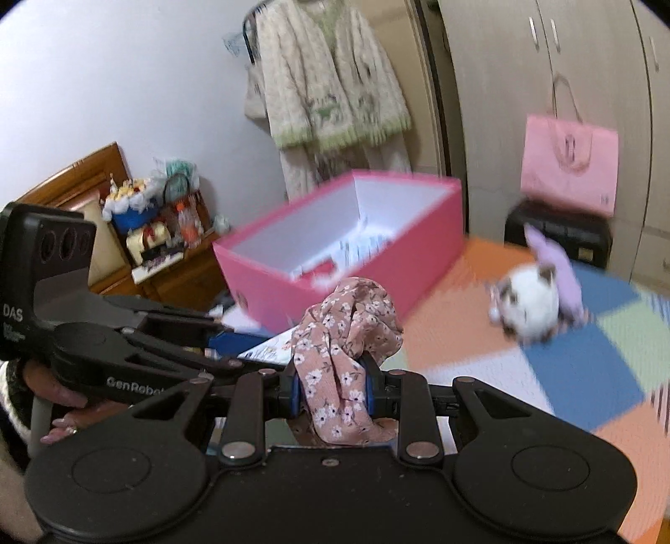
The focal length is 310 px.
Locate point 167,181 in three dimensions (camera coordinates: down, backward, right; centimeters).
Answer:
(-47.4, -116.8, -70.7)

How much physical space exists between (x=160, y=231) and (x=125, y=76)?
78.9 cm

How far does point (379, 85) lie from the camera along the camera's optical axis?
100.2 cm

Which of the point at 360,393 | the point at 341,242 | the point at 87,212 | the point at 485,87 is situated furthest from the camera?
the point at 87,212

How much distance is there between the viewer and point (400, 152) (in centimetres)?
124.2

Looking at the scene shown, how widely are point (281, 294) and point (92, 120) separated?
1413mm

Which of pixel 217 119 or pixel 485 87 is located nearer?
pixel 485 87

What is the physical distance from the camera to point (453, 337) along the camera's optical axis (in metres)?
0.32

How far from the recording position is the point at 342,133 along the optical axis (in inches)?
39.23

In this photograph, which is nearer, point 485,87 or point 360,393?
point 360,393

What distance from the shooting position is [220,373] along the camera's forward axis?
139mm

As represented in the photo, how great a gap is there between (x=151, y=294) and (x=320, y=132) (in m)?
0.88

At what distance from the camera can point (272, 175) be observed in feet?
5.30

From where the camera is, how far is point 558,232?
2.324ft

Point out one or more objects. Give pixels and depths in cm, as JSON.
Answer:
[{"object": "floral scrunchie", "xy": [346, 331], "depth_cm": 12.9}, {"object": "plush toy", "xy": [532, 304], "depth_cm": 25.4}, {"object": "patchwork blanket", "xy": [586, 377], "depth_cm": 22.3}, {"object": "cream knitted cardigan", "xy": [331, 84], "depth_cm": 91.3}]

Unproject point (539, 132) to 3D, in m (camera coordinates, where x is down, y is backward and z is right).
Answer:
(-0.481, -0.702, 0.638)

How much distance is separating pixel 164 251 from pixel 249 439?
4.140 ft

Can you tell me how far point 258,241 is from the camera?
426 mm
